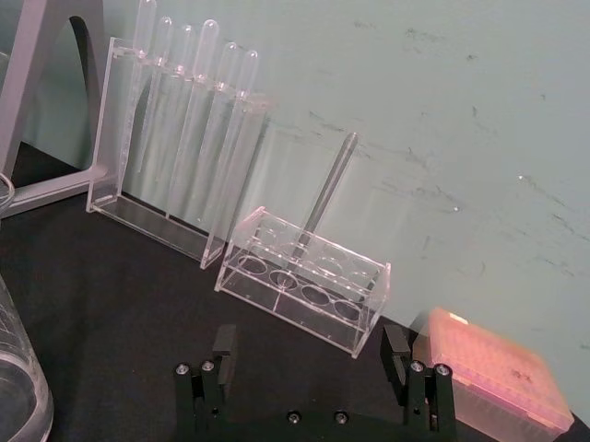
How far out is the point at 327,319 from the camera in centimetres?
37.2

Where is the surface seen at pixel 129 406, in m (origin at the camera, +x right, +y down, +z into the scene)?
(-0.108, 0.122, 0.237)

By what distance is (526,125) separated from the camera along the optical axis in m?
0.323

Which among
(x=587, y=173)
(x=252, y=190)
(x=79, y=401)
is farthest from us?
(x=252, y=190)

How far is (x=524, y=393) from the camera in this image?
0.299 metres

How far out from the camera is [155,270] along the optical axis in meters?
0.355

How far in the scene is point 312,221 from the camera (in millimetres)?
412

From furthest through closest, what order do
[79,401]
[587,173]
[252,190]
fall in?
1. [252,190]
2. [587,173]
3. [79,401]

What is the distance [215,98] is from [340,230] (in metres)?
0.197

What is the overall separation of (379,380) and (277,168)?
0.240 meters

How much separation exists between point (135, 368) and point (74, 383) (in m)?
0.039

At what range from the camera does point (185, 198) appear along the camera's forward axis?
44.5 cm

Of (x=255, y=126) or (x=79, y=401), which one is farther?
(x=255, y=126)

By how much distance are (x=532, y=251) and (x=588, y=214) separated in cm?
5.7

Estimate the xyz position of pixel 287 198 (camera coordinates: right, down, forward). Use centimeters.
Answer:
(-0.6, -2.6, 41.4)

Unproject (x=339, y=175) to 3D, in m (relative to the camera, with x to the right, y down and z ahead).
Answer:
(0.050, -0.049, 0.387)

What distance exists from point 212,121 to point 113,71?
0.347ft

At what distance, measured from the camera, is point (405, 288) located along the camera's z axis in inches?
16.03

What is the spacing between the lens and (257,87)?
38.3 centimetres

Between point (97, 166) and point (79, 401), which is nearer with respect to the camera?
point (79, 401)

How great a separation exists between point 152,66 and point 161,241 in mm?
178

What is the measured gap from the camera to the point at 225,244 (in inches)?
17.26

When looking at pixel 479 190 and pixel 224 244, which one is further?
pixel 224 244
